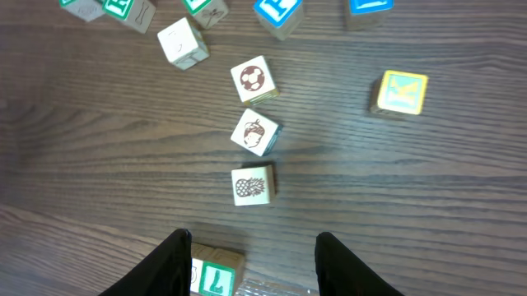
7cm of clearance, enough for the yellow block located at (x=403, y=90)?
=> Yes.
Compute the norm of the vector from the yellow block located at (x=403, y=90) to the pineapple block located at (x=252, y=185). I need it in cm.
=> ~13.6cm.
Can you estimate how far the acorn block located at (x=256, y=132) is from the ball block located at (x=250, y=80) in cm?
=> ~4.4cm.
